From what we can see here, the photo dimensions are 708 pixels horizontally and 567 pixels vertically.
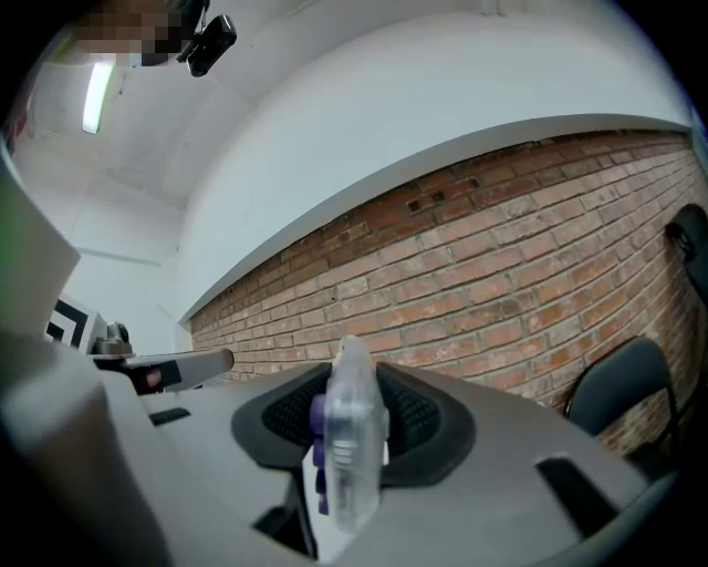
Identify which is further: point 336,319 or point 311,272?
point 311,272

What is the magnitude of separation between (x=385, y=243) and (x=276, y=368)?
26.05 inches

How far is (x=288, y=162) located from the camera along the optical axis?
52.2 centimetres

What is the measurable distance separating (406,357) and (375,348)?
0.089m

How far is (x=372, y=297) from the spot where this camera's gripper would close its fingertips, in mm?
373

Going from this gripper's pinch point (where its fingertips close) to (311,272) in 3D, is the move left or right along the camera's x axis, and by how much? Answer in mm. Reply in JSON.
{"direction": "left", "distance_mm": 147}

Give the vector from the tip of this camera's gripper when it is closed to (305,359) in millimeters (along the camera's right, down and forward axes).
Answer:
(-169, 229, 454)

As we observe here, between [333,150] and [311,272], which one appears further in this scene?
[311,272]

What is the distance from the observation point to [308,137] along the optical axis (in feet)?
1.623

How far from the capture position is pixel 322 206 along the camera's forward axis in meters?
0.436

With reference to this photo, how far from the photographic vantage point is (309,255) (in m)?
0.602

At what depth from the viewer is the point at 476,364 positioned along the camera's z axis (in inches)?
13.00

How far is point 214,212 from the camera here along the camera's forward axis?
2.772 feet

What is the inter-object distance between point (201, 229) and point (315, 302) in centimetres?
114.6

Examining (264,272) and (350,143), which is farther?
(264,272)

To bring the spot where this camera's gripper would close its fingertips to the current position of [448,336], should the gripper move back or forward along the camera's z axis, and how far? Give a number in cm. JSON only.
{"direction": "forward", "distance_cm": 26.5}

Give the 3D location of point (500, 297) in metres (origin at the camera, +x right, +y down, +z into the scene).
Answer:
(0.351, 0.038, 0.325)

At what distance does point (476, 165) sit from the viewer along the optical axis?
0.364 meters

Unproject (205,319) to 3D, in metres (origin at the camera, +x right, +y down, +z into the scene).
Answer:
(-1.238, 0.315, 1.097)

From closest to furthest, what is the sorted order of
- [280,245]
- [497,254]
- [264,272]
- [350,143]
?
[497,254]
[350,143]
[280,245]
[264,272]

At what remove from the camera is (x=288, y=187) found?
1.622 ft

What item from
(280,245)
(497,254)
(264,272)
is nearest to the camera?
(497,254)

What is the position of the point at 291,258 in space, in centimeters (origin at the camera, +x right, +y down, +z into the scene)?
(-25.3, -9.2, 64.4)

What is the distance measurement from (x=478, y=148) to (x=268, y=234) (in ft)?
2.195

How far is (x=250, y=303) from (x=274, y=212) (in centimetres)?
49.6

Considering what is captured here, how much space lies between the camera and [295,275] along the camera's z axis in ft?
2.042

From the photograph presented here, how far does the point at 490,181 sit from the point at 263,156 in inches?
36.14
